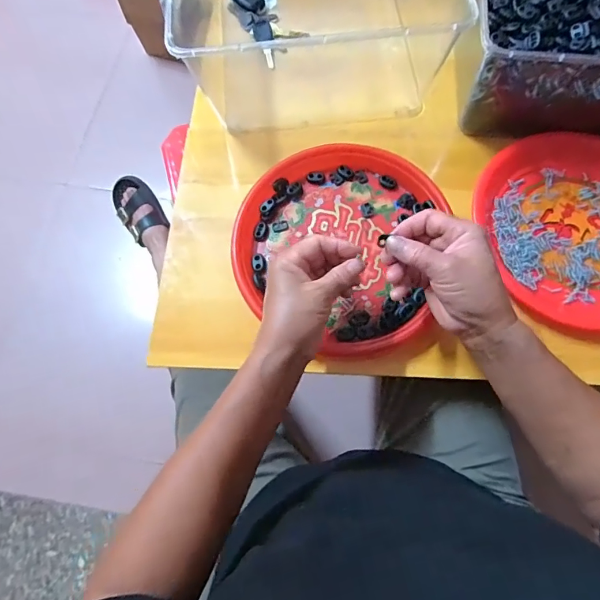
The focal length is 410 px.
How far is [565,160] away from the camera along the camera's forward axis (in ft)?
1.509

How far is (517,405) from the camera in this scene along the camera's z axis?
341 mm

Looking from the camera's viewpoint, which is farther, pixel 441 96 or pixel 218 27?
pixel 218 27

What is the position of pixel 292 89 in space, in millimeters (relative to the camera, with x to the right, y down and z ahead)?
(-10, -280, 525)

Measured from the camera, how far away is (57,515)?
0.879 metres

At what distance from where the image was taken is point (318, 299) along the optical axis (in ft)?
1.085

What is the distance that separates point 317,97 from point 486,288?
13.83 inches

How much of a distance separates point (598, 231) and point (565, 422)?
248 mm

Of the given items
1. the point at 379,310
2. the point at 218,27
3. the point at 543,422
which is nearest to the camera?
the point at 543,422

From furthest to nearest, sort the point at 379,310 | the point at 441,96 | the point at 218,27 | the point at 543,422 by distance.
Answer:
the point at 218,27, the point at 441,96, the point at 379,310, the point at 543,422

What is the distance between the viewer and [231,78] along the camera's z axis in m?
0.533

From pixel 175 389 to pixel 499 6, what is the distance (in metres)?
0.682

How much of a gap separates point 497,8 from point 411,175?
217mm

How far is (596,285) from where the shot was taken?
433 mm

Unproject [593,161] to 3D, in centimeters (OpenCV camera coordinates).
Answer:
(34.2, -16.2, 45.4)

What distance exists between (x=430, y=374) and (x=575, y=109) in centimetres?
32.0

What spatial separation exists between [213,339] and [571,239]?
0.414 meters

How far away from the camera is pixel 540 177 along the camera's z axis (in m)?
0.467

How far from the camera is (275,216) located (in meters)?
0.474

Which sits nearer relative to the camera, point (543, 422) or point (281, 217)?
point (543, 422)

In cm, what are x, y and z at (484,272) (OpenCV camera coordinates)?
(14.2, -2.2, 31.2)

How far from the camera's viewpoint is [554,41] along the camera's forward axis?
407 mm

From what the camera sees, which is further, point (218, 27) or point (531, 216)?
point (218, 27)
